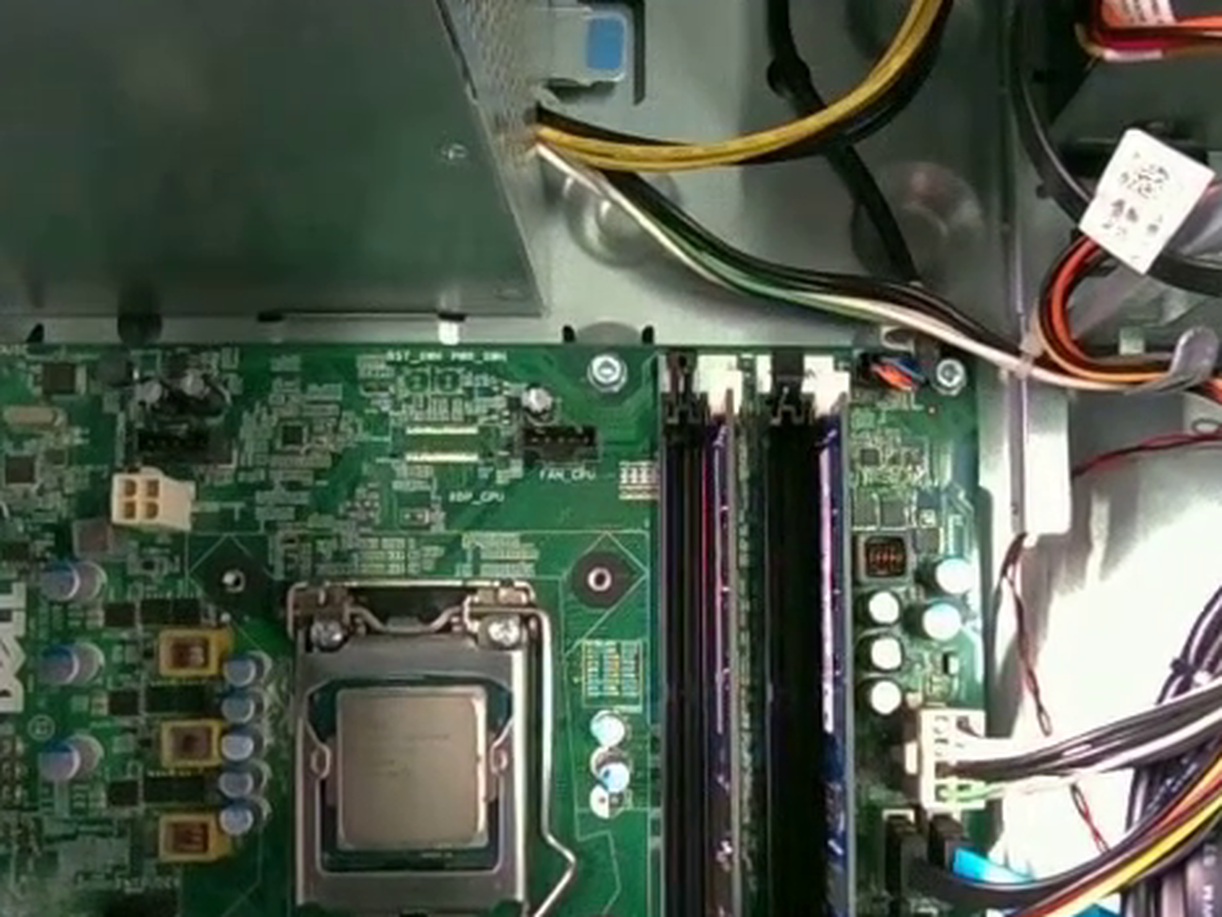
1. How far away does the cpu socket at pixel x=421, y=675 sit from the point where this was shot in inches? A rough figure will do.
8
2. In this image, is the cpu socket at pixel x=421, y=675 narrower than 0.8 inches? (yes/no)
no
